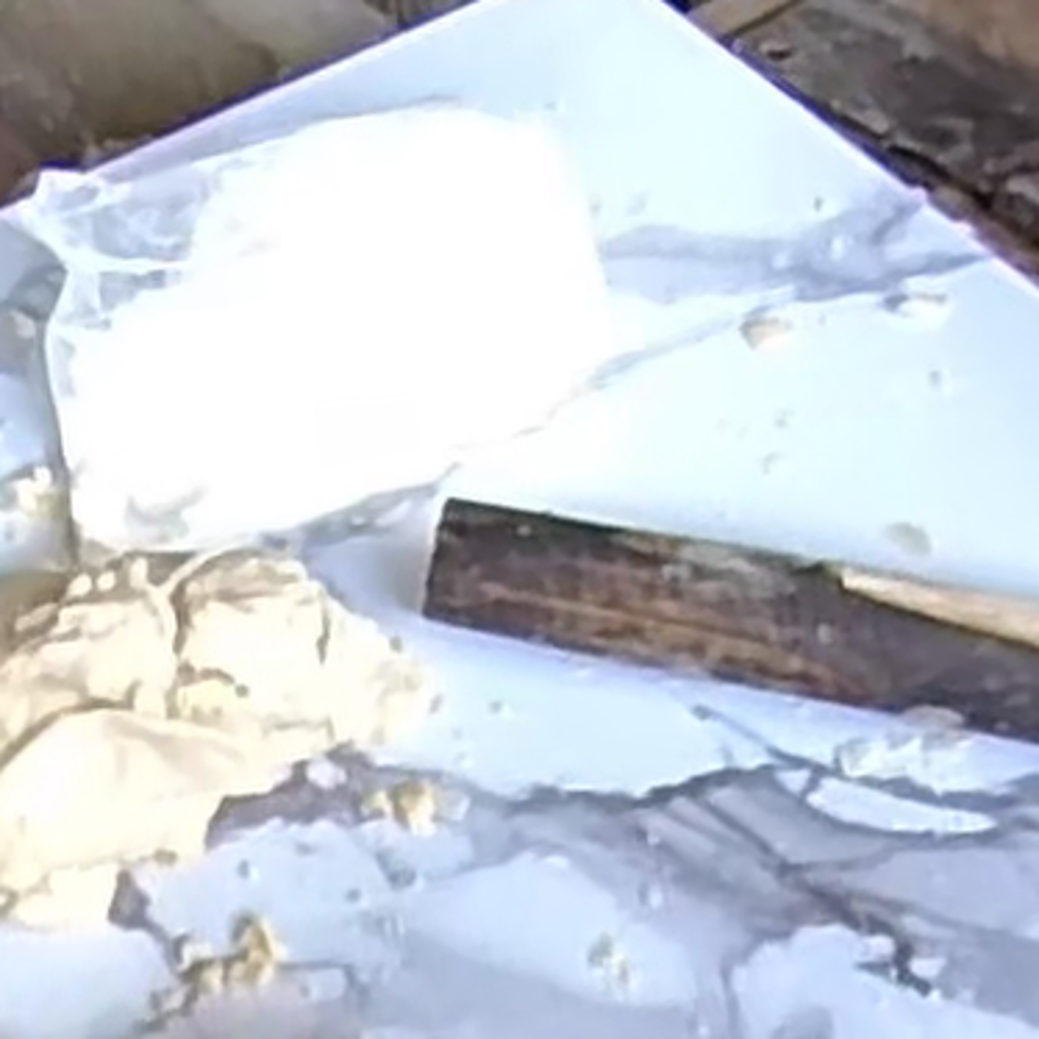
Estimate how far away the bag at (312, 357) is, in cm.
58.0
